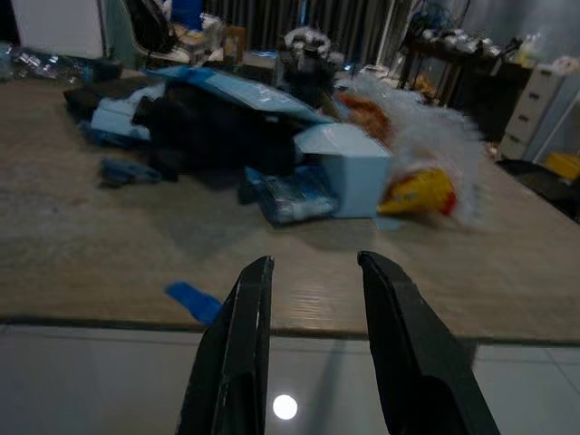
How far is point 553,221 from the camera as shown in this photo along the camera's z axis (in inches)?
17.60

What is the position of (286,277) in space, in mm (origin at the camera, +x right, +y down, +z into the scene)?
(-3, 50, 284)

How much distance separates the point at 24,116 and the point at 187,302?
15.87 inches

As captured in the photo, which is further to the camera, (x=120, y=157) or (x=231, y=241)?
(x=120, y=157)

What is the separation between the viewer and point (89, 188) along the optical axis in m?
0.35

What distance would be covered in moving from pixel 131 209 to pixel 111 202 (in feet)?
0.07

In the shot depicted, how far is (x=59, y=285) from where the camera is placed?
0.792ft

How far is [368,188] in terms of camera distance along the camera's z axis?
1.163 feet

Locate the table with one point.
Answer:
(109, 246)

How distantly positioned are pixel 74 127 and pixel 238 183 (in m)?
0.25

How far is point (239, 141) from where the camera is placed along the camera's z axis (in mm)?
390

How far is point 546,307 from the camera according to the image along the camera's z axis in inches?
11.93

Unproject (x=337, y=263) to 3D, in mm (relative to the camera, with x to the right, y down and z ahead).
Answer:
(39, 42, 309)

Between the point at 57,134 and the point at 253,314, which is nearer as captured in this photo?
the point at 253,314

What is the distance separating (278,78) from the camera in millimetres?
589

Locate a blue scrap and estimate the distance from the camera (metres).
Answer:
[195,301], 0.249 metres

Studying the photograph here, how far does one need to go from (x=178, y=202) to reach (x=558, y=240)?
1.330 feet

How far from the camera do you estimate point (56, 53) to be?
25.27 inches

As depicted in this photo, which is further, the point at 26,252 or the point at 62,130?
the point at 62,130
